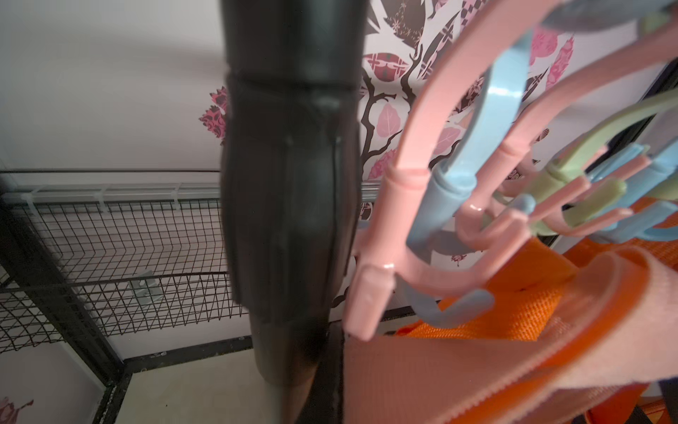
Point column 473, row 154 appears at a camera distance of 3.0 inches.
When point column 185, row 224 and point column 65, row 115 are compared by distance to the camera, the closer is point column 65, row 115.
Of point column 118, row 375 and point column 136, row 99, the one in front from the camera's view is point column 136, row 99.
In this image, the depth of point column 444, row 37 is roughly 13.9 inches.
